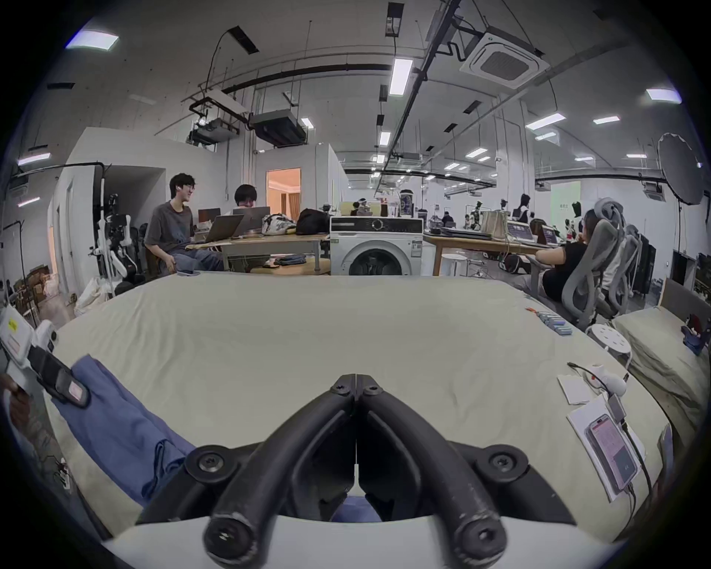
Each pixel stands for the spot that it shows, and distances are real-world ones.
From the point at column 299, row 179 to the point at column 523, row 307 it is 6.40 metres.
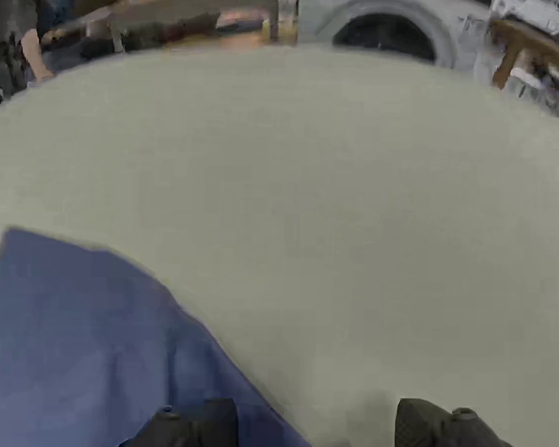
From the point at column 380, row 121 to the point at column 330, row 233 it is 0.15 metres.
